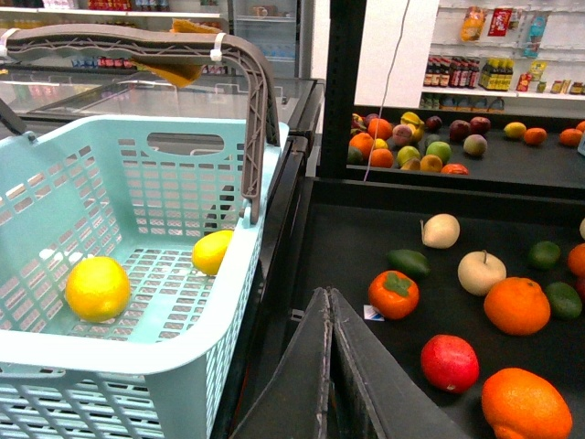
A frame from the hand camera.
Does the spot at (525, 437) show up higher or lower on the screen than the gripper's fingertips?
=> Lower
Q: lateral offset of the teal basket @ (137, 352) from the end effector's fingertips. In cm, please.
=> Left by 7.9 cm
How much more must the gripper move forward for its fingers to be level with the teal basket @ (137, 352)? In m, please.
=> 0.035 m
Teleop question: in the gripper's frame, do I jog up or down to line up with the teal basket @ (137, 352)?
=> Down
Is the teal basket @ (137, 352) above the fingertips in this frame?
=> No
